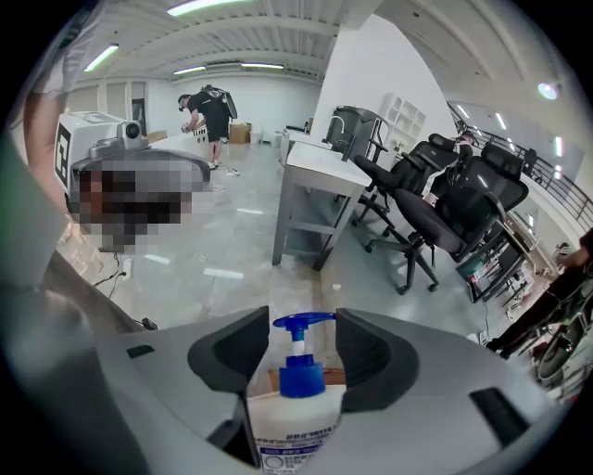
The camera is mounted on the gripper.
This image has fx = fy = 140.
Between the point at (213, 156) and the point at (196, 131), how far is it in meters? Leave out the unit.

0.743

Do you think the point at (213, 156) or the point at (394, 232) is closer to the camera?

point at (394, 232)

Is the point at (374, 296) nearer to the camera than the point at (196, 131), or the other way round?

point at (374, 296)

